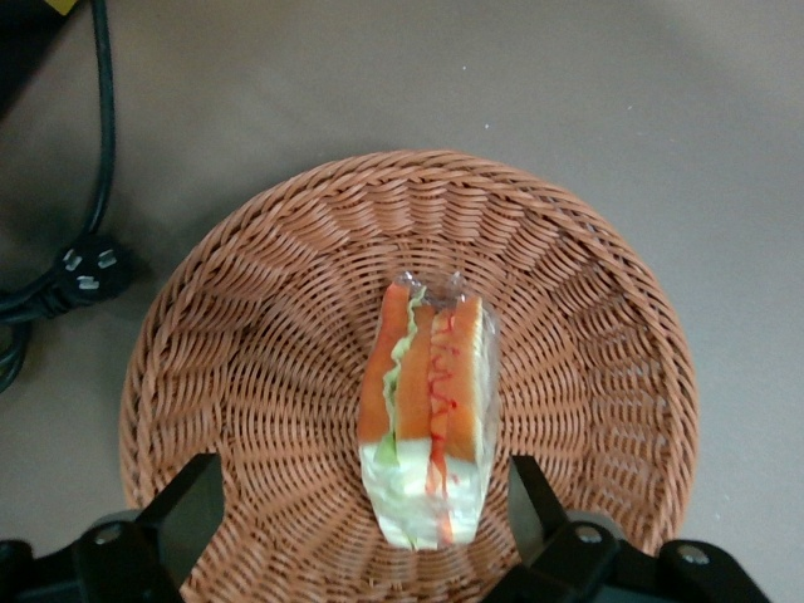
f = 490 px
The basket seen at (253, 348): lateral and vertical shift needed to align the TCP, in inches? Leave out the unit. Positive means right and down.

-2.9, -0.4

In the approach direction, what's the distance between the fingertips and the basket, in inches? Leave out the unit.

4.7

